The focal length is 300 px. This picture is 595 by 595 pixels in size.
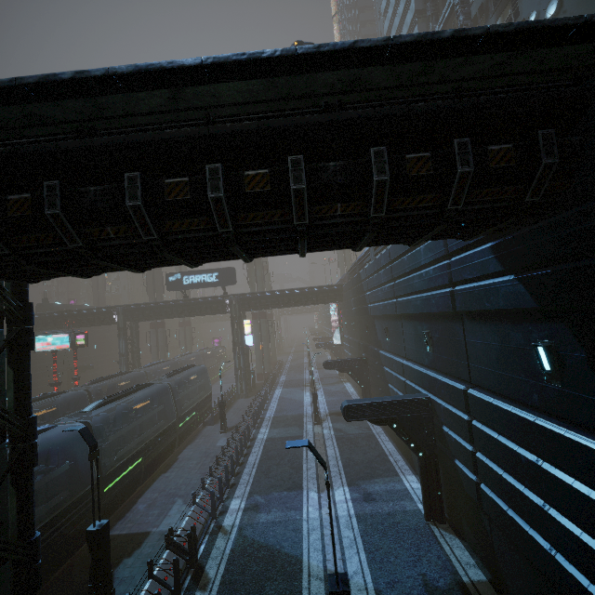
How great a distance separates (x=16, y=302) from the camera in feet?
25.5

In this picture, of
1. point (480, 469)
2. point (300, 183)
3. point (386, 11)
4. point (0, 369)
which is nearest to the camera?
point (300, 183)

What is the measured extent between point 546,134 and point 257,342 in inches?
1650

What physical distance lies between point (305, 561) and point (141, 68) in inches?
562

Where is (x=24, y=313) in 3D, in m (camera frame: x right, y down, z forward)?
(-7.23, 0.43, 7.88)

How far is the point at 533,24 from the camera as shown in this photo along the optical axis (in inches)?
151

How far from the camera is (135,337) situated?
124 ft

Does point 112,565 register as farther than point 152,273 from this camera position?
No

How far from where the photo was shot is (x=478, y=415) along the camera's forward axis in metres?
8.73

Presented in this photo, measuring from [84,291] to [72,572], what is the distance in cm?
8071

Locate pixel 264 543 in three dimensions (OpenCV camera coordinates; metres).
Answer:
(-1.29, 9.61, 11.62)

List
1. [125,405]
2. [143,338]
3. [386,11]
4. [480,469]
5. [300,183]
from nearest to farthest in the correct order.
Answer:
1. [300,183]
2. [480,469]
3. [125,405]
4. [386,11]
5. [143,338]

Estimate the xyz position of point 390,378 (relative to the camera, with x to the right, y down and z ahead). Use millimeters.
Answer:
(5589, 4866, 17797)

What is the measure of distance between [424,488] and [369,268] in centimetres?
1293

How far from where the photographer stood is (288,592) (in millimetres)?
9422

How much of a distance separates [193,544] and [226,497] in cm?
429

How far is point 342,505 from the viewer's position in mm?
13500

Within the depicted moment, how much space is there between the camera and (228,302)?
36.2 m

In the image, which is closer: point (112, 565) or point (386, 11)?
point (112, 565)

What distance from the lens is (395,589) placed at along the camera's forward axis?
30.1 feet

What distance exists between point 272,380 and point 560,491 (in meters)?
34.3

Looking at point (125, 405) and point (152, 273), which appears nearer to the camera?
point (125, 405)

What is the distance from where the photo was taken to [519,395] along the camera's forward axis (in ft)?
23.8
